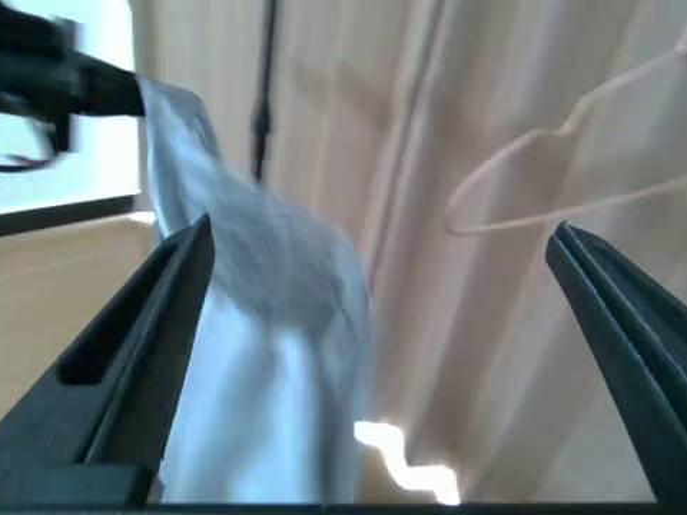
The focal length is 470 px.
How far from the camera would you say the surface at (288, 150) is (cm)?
I'd say 112.2 centimeters.
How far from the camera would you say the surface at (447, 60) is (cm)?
I'd say 79.7 centimeters.
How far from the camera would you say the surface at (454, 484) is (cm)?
I'd say 107.7 centimeters.
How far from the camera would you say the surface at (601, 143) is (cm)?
I'd say 67.8 centimeters.
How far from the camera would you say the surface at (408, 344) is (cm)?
I'd say 105.6 centimeters.
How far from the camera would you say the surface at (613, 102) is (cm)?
I'd say 64.8 centimeters.
